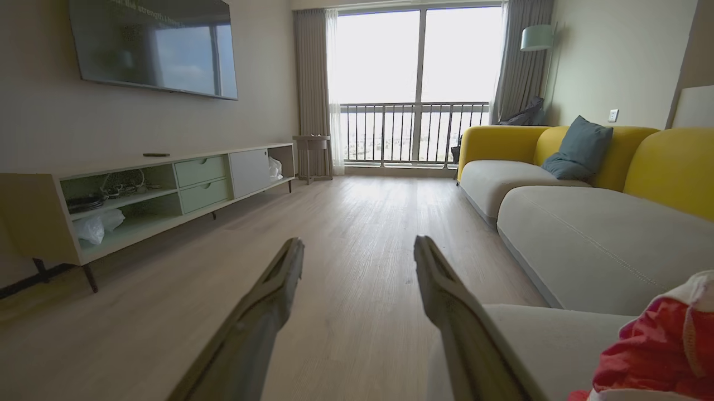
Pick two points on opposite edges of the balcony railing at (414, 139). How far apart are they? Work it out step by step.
Real span ~ 75.4 cm
Endpoints: (414, 103), (415, 164)
Span in pixels = sqrt((415 - 414)**2 + (164 - 103)**2) = 61 px
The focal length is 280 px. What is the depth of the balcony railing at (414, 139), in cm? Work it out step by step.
Distance = focal length * real span / span in pixels = 280 * 75.4 / 61 = 346.1 cm
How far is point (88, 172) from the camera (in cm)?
106.1
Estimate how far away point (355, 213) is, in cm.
211.9
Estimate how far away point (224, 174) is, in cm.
179.6
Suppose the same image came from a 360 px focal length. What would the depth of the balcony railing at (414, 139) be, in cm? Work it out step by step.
Distance = focal length * real span / span in pixels = 360 * 75.4 / 61 = 445.0 cm
